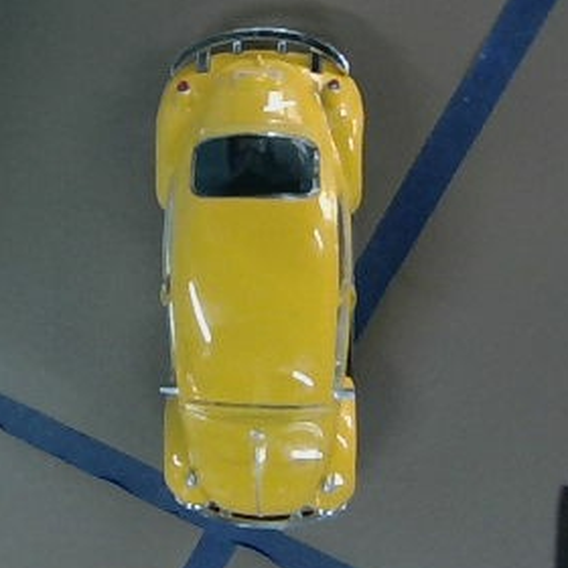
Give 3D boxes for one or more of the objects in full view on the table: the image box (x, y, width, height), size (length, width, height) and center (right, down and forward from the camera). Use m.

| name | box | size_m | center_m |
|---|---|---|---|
| yellow toy car | [156, 28, 207, 499] | [0.109, 0.045, 0.040] | [-0.006, -0.002, 0.218] |

